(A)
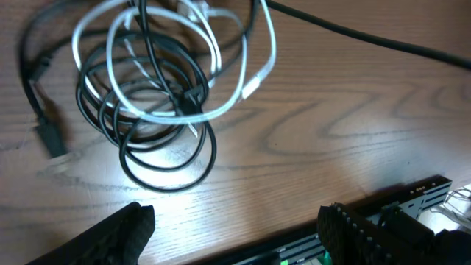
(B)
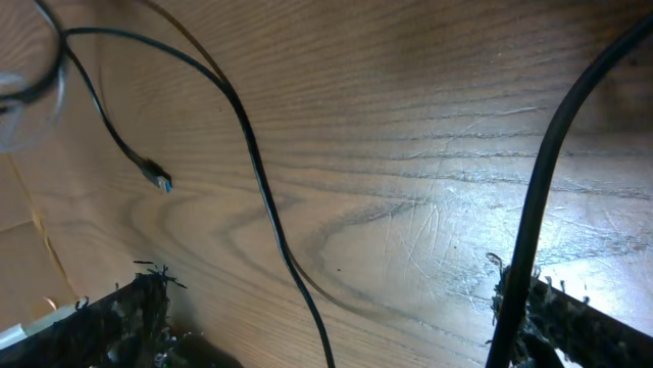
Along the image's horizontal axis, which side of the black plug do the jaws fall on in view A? right
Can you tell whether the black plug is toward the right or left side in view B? left
